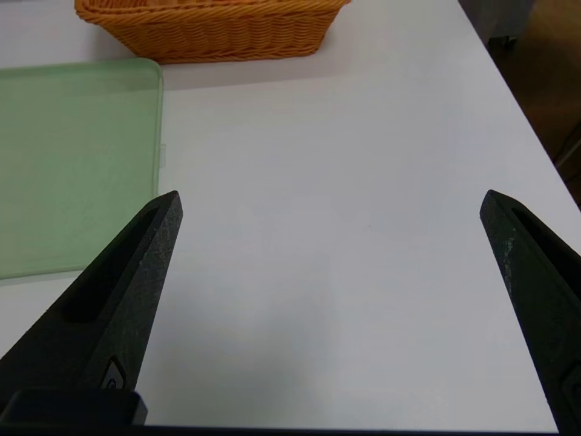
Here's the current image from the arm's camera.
the tray at (26, 163) distance from lens: 15.8 in.
depth reading for pixel (430, 238): 14.0 in.
range the tray at (26, 163) to pixel (430, 238): 16.0 in.
camera range to pixel (48, 69): 18.3 in.
pixel (374, 141) depth (from camera): 16.4 in.
